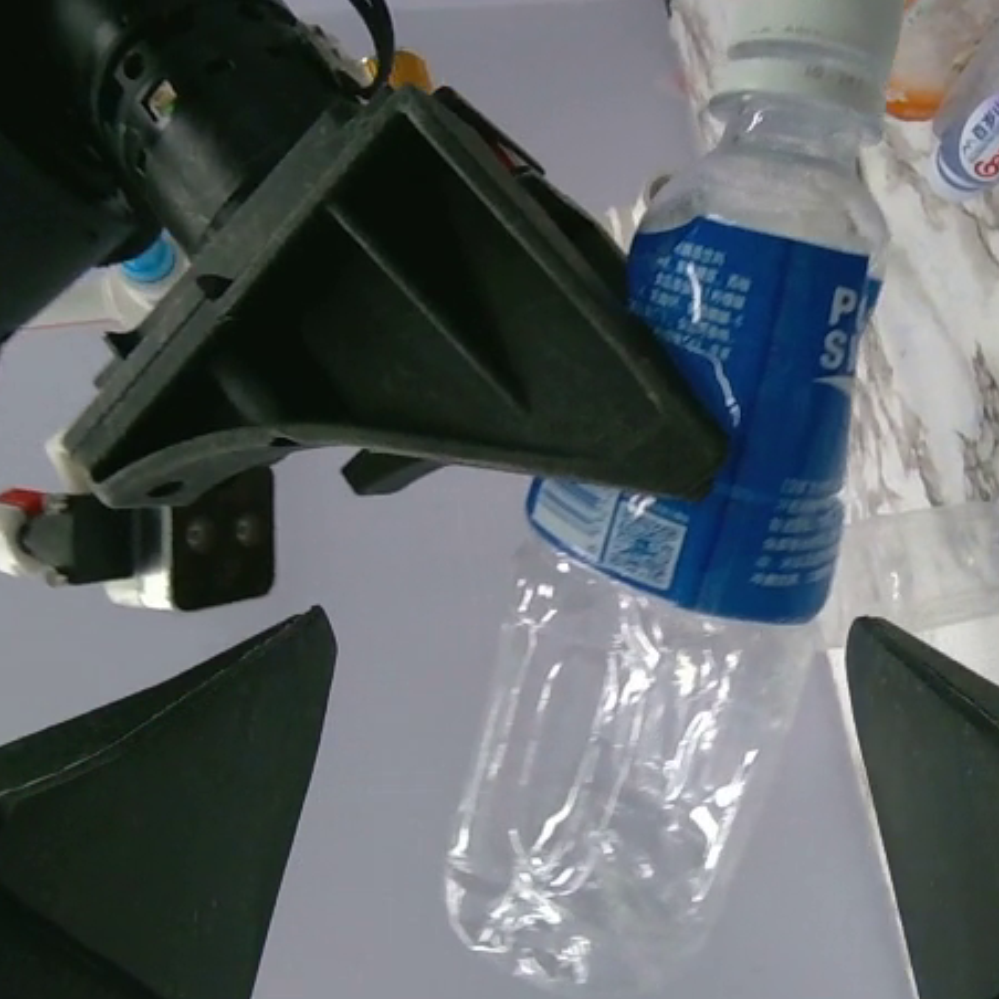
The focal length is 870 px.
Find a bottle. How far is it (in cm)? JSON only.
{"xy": [657, 653], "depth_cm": 18.0}
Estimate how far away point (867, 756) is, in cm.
14.1
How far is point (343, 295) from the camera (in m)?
0.160
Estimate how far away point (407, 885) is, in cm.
70.5
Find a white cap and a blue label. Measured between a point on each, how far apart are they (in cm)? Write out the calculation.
White cap: pixel (805, 43), depth ≈ 14.5 cm
Blue label: pixel (761, 314), depth ≈ 14.3 cm
Difference in the image plane ≈ 4.7 cm
Depth difference = 14.5 - 14.3 = 0.2 cm
Straight-line distance = sqrt(difference in the image plane^2 + depth difference^2) = sqrt(4.7^2 + 0.2^2) = 4.7 cm
